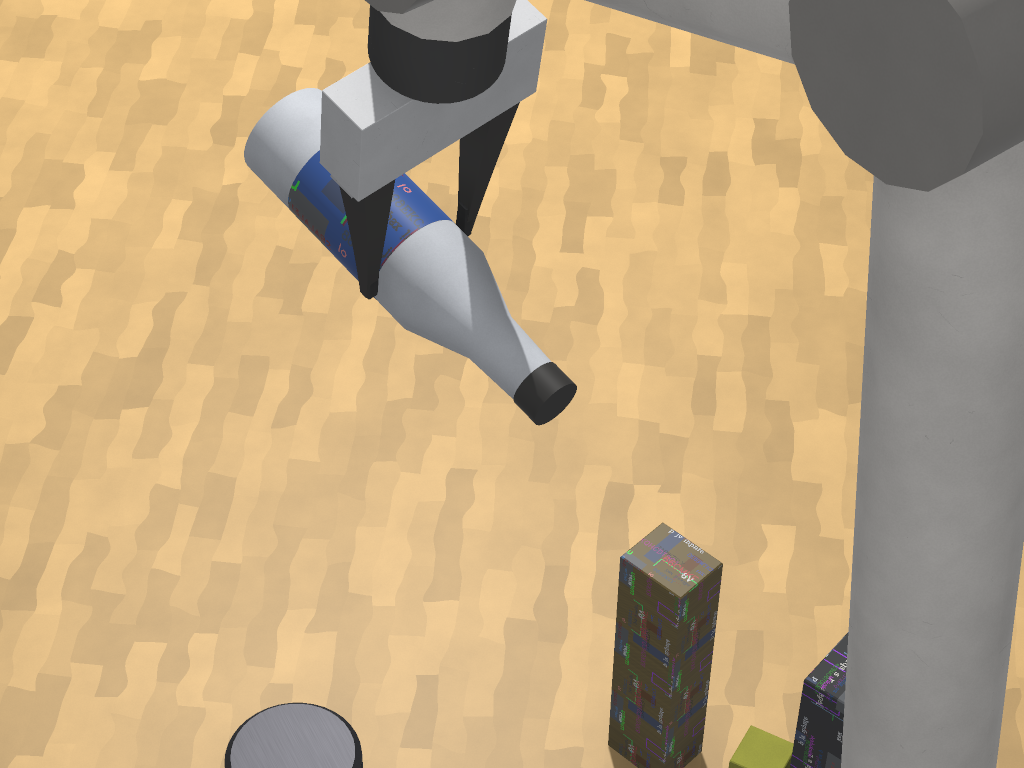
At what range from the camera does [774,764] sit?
4.551 feet

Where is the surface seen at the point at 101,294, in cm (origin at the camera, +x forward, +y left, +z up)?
(173.7, 31.8, 6.9)

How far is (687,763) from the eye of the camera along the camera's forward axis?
4.671 feet

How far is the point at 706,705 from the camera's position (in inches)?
55.03

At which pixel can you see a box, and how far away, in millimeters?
(663, 649), 1326 millimeters

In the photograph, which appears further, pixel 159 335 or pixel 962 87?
pixel 159 335

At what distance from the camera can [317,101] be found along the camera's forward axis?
124.7cm

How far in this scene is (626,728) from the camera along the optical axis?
1.407 m

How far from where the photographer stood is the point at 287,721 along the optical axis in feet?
4.604

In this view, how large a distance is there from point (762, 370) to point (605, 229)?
7.76 inches

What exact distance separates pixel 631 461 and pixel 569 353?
0.394 feet

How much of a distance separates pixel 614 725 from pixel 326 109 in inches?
20.17

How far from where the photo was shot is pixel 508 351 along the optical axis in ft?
3.888

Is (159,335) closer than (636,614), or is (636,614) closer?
(636,614)

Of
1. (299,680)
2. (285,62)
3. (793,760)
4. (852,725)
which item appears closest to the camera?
(852,725)

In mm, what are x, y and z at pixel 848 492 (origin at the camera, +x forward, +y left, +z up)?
(1595, -239, -77)

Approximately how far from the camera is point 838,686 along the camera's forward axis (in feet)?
4.146

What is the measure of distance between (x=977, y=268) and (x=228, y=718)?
30.30 inches
